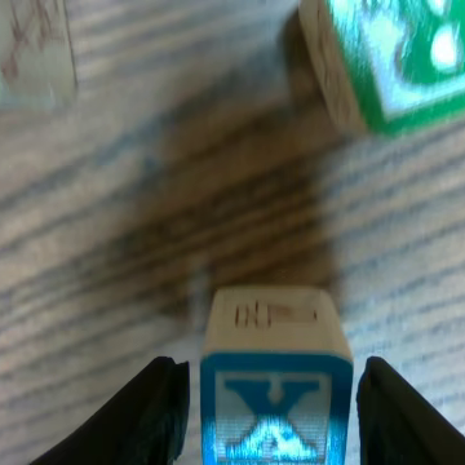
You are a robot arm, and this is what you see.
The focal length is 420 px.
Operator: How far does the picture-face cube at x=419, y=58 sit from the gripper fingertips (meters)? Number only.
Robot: 0.073
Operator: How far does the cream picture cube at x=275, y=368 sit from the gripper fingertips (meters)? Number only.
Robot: 0.017
